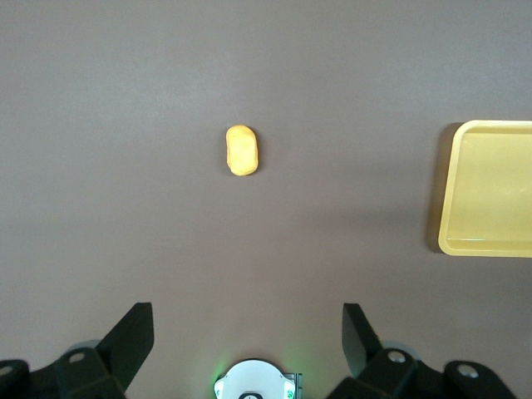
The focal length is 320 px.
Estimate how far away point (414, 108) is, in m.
0.59
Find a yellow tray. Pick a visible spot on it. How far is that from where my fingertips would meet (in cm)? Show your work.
Where the fingertips would meet: at (248, 324), depth ≈ 16.4 cm
Yellow tray: at (486, 215), depth ≈ 63.1 cm
Forward = object depth - fingertip depth = 63.1 - 16.4 = 46.7 cm
Right of the fingertips ≈ 44.1 cm
Down from the fingertips ≈ -3.7 cm
Distance = √(forward² + right² + down²) = √(46.7² + 44.1² + (-3.7)²) = 64.3 cm
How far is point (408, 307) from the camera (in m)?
0.68
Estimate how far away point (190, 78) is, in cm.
59.9
